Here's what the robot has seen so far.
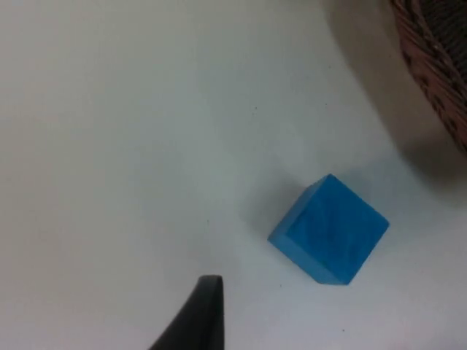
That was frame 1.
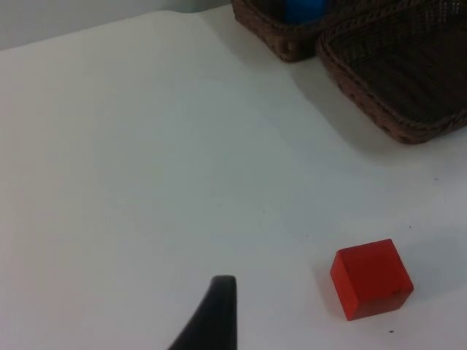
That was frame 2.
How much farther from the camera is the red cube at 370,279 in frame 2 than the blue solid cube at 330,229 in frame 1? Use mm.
98 mm
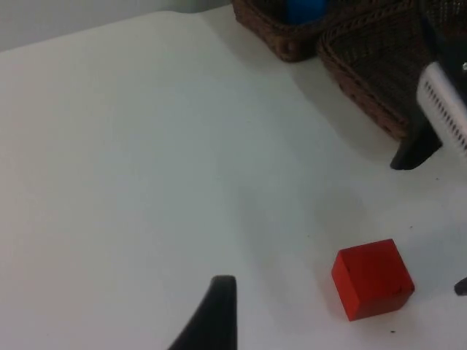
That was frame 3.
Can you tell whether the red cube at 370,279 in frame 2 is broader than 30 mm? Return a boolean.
true
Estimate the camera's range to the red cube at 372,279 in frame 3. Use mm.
375 mm
